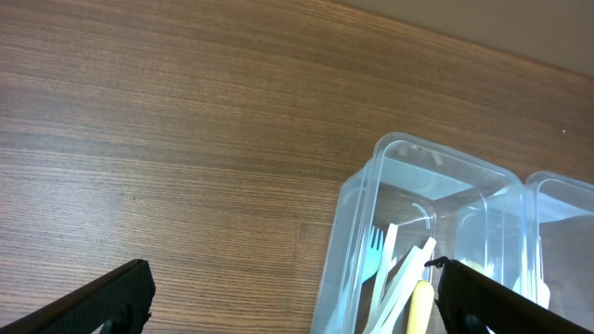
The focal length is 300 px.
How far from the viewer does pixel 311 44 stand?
0.357m

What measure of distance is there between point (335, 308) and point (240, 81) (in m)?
0.247

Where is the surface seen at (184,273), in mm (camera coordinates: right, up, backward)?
(-99, -92, -260)

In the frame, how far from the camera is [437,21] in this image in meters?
0.384

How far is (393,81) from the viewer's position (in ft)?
1.210

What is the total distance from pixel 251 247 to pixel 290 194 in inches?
2.46

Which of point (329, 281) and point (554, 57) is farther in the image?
point (554, 57)

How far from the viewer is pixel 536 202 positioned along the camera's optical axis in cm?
24.4

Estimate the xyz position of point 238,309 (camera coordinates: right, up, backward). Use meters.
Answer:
(-0.052, -0.124, -0.262)

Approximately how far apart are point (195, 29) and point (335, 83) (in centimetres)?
16.6

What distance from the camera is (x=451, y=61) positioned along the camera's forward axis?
40.0 centimetres

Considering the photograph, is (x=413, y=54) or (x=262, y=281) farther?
(x=413, y=54)

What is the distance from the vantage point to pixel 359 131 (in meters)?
0.339

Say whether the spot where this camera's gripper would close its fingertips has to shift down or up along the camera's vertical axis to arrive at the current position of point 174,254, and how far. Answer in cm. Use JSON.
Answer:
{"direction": "down", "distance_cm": 4.2}

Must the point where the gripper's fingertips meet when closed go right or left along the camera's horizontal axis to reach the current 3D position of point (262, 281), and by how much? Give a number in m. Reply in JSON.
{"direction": "left", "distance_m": 0.032}

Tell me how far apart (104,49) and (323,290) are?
0.321 m

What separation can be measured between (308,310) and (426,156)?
171 millimetres

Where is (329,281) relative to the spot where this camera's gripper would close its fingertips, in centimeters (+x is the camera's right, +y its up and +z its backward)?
(3.1, -7.4, -18.9)

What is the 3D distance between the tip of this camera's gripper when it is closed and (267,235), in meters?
0.194

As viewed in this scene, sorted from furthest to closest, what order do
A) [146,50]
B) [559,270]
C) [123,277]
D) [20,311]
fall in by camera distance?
1. [559,270]
2. [146,50]
3. [20,311]
4. [123,277]

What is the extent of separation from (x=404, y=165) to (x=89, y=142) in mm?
286

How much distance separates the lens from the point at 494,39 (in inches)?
15.76

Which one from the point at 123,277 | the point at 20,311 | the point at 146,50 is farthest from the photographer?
the point at 146,50

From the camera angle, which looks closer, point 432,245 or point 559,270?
point 432,245

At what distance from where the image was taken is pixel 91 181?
10.42 inches

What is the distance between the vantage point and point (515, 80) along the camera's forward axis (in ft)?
1.370

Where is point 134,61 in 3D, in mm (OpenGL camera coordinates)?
(-166, 108, -303)
